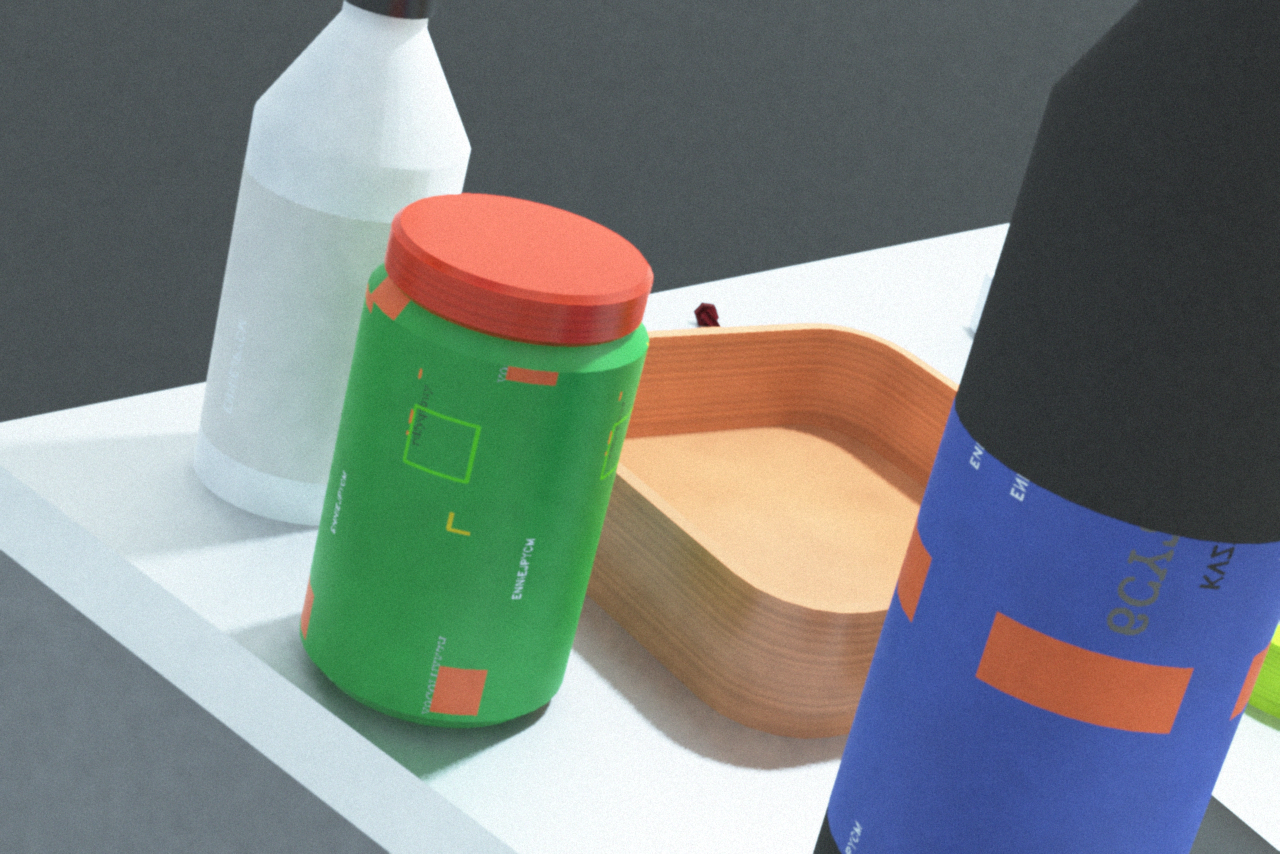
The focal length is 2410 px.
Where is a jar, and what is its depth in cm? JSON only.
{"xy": [475, 458], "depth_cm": 63.8}
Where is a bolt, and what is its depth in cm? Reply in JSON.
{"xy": [707, 315], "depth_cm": 100.0}
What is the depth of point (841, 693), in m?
0.718
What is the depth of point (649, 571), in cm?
74.3
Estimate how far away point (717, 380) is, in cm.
89.3
